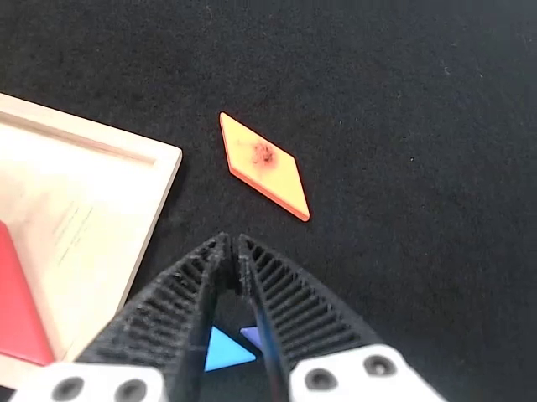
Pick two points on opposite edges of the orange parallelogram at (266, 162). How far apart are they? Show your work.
Actual span ≈ 2.6 cm
Edges: (251, 186), (277, 147)
Span in the image = √((277 - 251)² + (186 - 147)²) = 47 px
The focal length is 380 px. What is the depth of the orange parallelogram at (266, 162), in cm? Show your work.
Distance = focal length · actual span / span in the image = 380 · 2.6 / 47 = 21.0 cm
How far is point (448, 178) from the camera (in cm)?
22.8
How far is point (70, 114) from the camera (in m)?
0.20
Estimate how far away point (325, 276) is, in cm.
19.0
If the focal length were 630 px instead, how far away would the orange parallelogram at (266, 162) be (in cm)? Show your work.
Distance = focal length · actual span / span in the image = 630 · 2.6 / 47 = 34.9 cm
